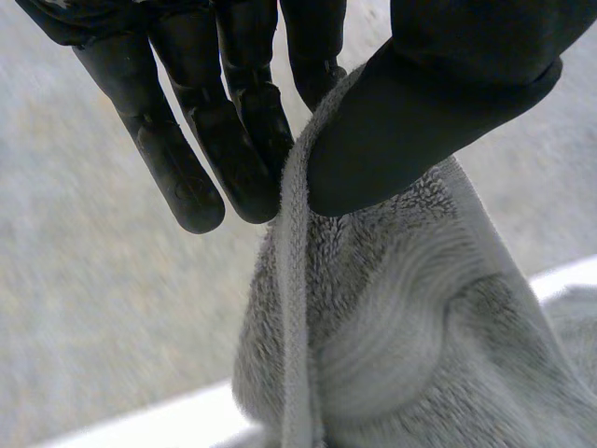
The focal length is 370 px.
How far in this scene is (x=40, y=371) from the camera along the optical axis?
471 millimetres

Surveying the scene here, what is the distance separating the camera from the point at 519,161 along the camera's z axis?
2.531 feet

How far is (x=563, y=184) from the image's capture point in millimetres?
806

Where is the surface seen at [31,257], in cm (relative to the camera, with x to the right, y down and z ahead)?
(-35.5, 4.0, 48.0)

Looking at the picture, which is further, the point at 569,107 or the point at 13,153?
the point at 569,107

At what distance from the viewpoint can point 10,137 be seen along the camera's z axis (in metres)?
0.488

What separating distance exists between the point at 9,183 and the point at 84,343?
0.773 ft

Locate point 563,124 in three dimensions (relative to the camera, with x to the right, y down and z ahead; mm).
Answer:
(603, -234, 826)

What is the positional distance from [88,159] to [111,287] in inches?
7.23

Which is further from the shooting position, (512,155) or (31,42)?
(512,155)

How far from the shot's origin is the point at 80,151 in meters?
0.512

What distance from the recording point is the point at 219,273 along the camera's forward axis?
1.818 ft

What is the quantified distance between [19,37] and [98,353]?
449 mm

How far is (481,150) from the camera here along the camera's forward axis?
0.742 metres

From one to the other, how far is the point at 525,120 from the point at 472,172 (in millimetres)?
199

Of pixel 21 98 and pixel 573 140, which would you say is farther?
pixel 573 140

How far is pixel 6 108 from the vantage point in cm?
49.0

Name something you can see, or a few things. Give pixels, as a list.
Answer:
- towel (392, 336)
